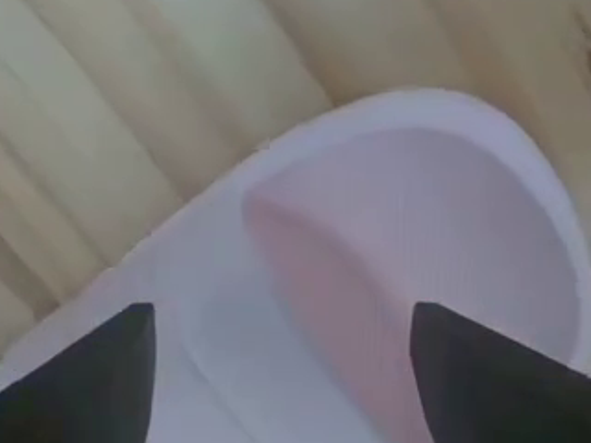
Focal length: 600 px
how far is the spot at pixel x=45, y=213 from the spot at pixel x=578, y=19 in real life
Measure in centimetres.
15.9 cm

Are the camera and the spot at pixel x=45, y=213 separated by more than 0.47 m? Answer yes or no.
no

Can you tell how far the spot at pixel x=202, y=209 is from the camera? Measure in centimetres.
17.5 cm

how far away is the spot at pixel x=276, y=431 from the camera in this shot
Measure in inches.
7.9 in

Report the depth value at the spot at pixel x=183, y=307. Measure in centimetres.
18.9 cm

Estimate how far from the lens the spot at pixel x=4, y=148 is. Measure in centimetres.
18.1 cm

